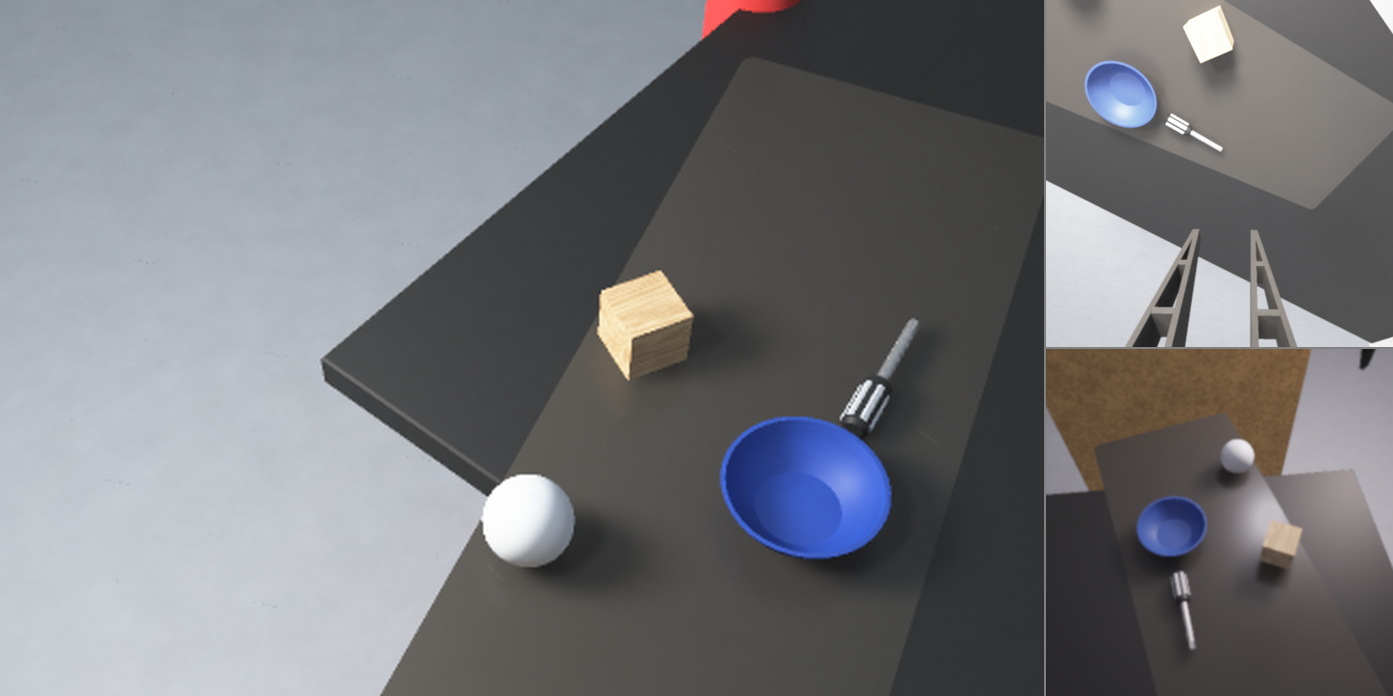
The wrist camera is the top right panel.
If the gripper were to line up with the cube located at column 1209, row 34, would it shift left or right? left
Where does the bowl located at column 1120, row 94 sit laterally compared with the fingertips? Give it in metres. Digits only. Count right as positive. -0.197
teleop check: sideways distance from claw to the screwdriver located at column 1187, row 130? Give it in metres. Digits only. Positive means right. -0.094
